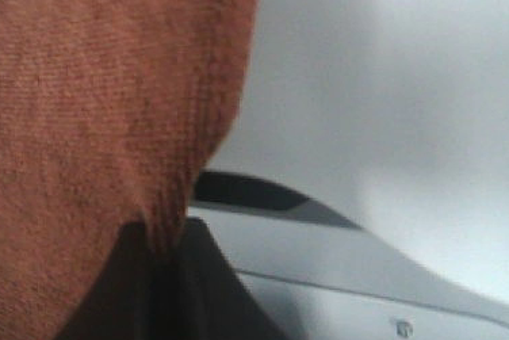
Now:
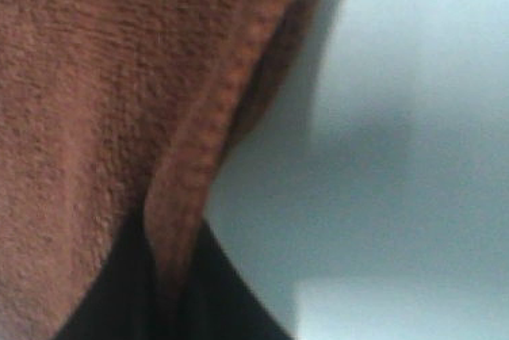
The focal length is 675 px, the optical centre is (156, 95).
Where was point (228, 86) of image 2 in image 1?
moved
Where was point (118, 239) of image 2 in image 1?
on the gripper
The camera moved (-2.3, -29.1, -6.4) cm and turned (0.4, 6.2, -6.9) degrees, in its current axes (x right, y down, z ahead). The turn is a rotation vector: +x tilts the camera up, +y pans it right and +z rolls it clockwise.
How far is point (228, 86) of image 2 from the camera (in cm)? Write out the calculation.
Match in image 1: it moved, so can't triangulate
Depth by eye: about 10.5 cm
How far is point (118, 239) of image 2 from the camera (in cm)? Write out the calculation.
Match in image 1: it moves with the camera, so can't triangulate
Depth by eye: about 10.8 cm
